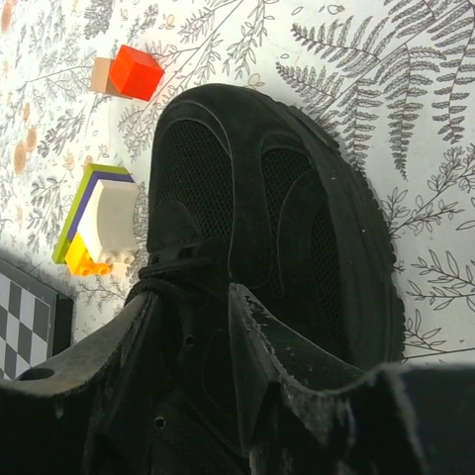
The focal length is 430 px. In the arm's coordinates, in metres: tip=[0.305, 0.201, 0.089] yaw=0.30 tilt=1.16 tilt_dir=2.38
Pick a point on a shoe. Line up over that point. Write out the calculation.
Shoe: pixel (267, 223)
Where the gripper would land: (221, 292)
Offset right in the image ≈ 0.008 m
Offset up in the image ≈ 0.026 m
Image right, in the arm's axes = (cos(yaw), sin(yaw)) = (cos(0.30), sin(0.30)) = (0.955, 0.296)
Image up, in the arm's axes = (-sin(yaw), cos(yaw)) = (-0.296, 0.955)
Move = offset right × image right + offset up × image up = 0.008 × (0.955, 0.296) + 0.026 × (-0.296, 0.955) = (0.000, 0.027) m
Target = tip + move = (0.305, 0.201) + (0.000, 0.027) = (0.305, 0.228) m
Distance to move = √(0.000² + 0.027²) = 0.027 m
Lined up already (within 0.02 m)? 0.027 ≥ 0.02, so no
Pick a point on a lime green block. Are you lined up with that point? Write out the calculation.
Lime green block: pixel (95, 167)
Where the gripper would land: (221, 292)
Offset right in the image ≈ -0.171 m
Offset up in the image ≈ 0.081 m
Image right, in the arm's axes = (cos(yaw), sin(yaw)) = (cos(0.30), sin(0.30)) = (0.955, 0.296)
Image up, in the arm's axes = (-sin(yaw), cos(yaw)) = (-0.296, 0.955)
Move = offset right × image right + offset up × image up = -0.171 × (0.955, 0.296) + 0.081 × (-0.296, 0.955) = (-0.187, 0.027) m
Target = tip + move = (0.305, 0.201) + (-0.187, 0.027) = (0.118, 0.228) m
Distance to move = √((-0.187)² + 0.027²) = 0.189 m
Lined up (within 0.02 m)? 0.189 ≥ 0.02, so no
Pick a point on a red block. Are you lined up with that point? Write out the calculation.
Red block: pixel (136, 73)
Where the gripper would land: (221, 292)
Offset right in the image ≈ -0.131 m
Offset up in the image ≈ 0.142 m
Image right, in the arm's axes = (cos(yaw), sin(yaw)) = (cos(0.30), sin(0.30)) = (0.955, 0.296)
Image up, in the arm's axes = (-sin(yaw), cos(yaw)) = (-0.296, 0.955)
Move = offset right × image right + offset up × image up = -0.131 × (0.955, 0.296) + 0.142 × (-0.296, 0.955) = (-0.167, 0.097) m
Target = tip + move = (0.305, 0.201) + (-0.167, 0.097) = (0.138, 0.298) m
Distance to move = √((-0.167)² + 0.097²) = 0.193 m
Lined up (within 0.02 m)? 0.193 ≥ 0.02, so no
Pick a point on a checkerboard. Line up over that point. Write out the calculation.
Checkerboard: pixel (16, 312)
Where the gripper would land: (221, 292)
Offset right in the image ≈ -0.358 m
Offset up in the image ≈ -0.041 m
Image right, in the arm's axes = (cos(yaw), sin(yaw)) = (cos(0.30), sin(0.30)) = (0.955, 0.296)
Image up, in the arm's axes = (-sin(yaw), cos(yaw)) = (-0.296, 0.955)
Move = offset right × image right + offset up × image up = -0.358 × (0.955, 0.296) + (-0.041) × (-0.296, 0.955) = (-0.330, -0.145) m
Target = tip + move = (0.305, 0.201) + (-0.330, -0.145) = (-0.025, 0.056) m
Distance to move = √((-0.330)² + (-0.145)²) = 0.360 m
Lined up already (within 0.02 m)? 0.360 ≥ 0.02, so no
